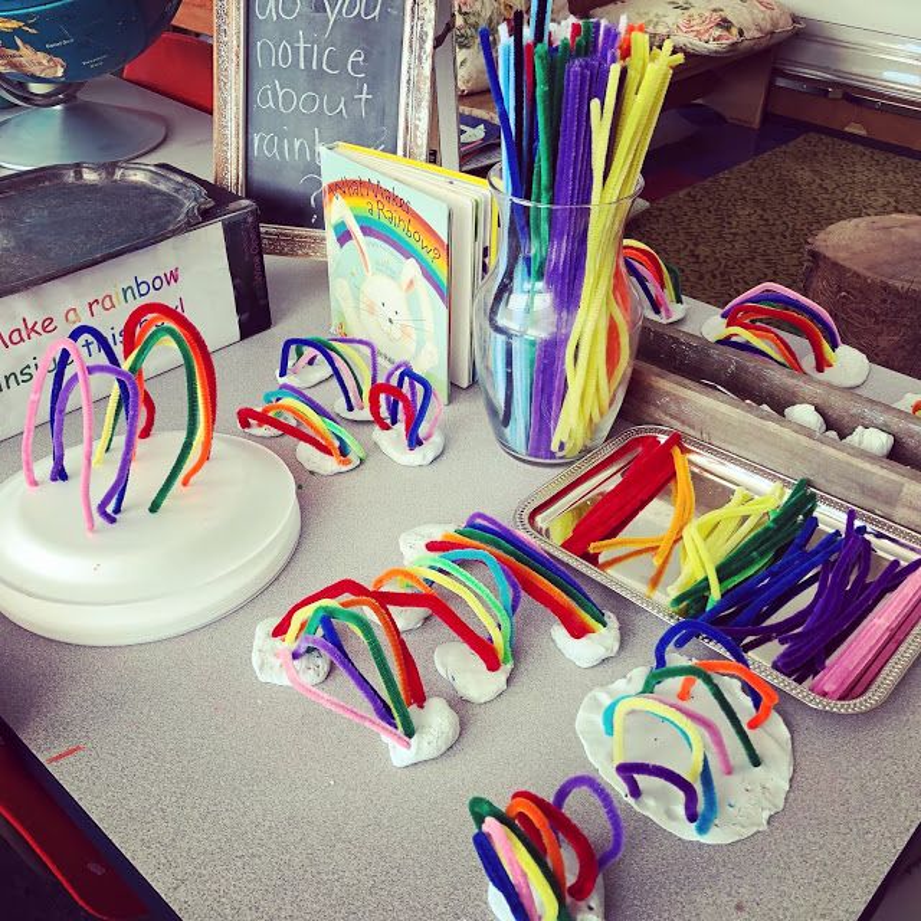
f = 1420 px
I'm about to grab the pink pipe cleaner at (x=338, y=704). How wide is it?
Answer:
0.7 centimetres
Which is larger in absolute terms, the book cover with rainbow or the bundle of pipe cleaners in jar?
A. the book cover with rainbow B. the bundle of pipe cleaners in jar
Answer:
B. the bundle of pipe cleaners in jar
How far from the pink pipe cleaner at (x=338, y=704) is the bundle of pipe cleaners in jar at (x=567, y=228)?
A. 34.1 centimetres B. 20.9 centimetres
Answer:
A. 34.1 centimetres
